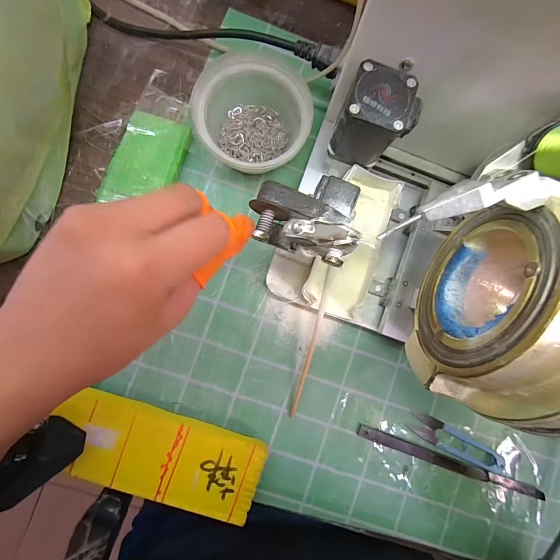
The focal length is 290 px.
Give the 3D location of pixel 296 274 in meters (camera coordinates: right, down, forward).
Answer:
(0.015, -0.005, 0.270)

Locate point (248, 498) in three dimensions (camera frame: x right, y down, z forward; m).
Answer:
(-0.028, 0.190, 0.257)

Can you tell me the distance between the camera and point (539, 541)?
11.53 inches

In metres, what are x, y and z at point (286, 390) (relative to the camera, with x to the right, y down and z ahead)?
(0.006, 0.108, 0.287)

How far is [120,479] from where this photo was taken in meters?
0.25

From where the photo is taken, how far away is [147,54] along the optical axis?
293mm

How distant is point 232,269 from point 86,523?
0.30 metres

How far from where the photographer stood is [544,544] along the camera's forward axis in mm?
289

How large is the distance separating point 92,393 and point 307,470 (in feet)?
0.68

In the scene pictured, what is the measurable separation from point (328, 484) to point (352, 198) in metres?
0.27

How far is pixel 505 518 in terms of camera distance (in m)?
0.29

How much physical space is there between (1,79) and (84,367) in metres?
0.23

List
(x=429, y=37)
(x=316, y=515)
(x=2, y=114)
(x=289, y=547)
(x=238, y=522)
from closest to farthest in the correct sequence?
(x=429, y=37)
(x=2, y=114)
(x=238, y=522)
(x=316, y=515)
(x=289, y=547)

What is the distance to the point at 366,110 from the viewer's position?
191 millimetres

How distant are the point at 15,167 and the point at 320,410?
0.34m

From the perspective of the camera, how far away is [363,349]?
0.29 metres

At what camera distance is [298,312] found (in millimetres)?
292

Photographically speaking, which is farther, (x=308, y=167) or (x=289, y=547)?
(x=289, y=547)

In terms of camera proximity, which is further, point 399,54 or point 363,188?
point 363,188

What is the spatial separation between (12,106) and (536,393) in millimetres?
375

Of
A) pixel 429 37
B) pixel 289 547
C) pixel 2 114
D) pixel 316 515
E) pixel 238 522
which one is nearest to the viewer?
pixel 429 37

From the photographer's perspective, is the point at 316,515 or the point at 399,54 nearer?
the point at 399,54

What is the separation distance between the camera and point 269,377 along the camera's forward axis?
0.29m
